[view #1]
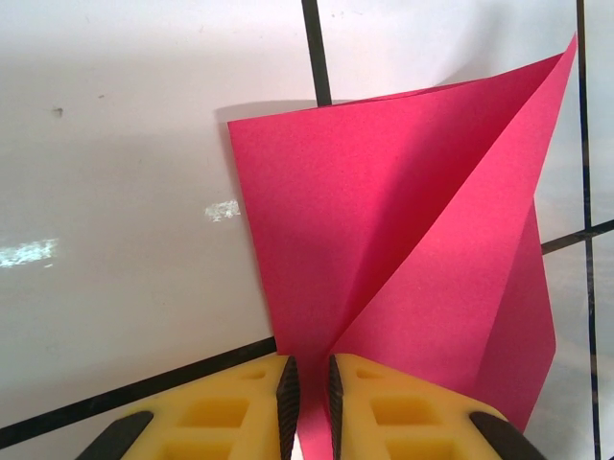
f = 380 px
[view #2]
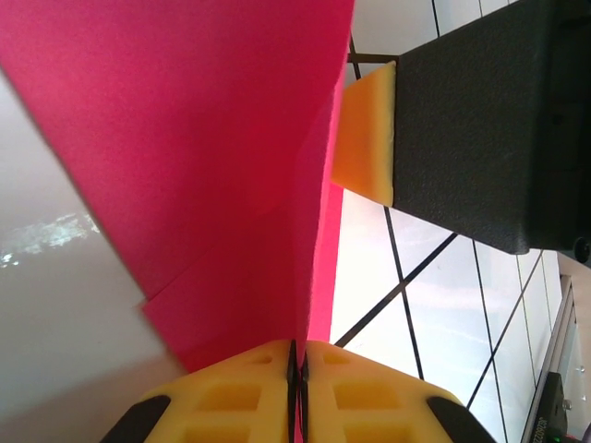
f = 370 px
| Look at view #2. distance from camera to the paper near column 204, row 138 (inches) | 3.7 |
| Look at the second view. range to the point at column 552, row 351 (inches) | 16.0 |
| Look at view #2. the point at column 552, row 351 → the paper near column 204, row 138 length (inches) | 18.7 |
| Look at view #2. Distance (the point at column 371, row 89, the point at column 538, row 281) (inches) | 15.3 |
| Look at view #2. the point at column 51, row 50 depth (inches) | 2.8 |
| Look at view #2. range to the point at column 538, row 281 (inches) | 15.0 |
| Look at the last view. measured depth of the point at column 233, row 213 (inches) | 3.9 |
